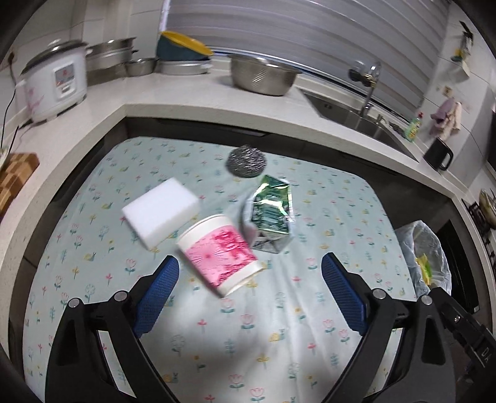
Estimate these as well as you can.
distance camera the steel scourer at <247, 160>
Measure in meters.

0.345 m

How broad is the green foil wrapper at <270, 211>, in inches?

3.2 in

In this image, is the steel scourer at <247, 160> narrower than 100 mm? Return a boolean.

True

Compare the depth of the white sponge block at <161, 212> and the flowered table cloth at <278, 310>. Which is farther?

The white sponge block

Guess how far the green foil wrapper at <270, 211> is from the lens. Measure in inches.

11.2 in

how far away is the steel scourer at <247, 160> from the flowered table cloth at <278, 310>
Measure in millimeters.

254 mm

